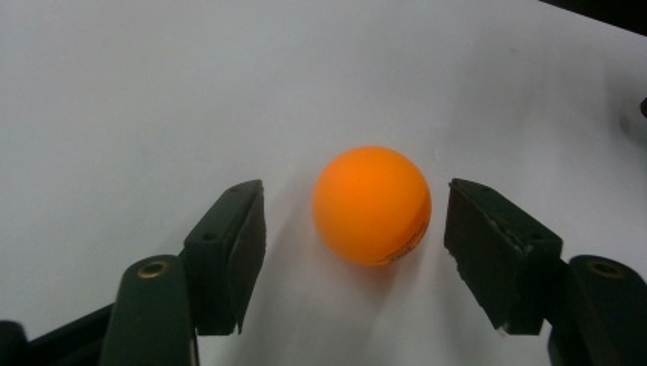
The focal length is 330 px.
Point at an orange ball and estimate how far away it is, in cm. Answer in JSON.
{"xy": [371, 194], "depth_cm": 8.5}
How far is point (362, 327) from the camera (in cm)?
11.3
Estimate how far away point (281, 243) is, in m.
0.126
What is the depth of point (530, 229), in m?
0.069
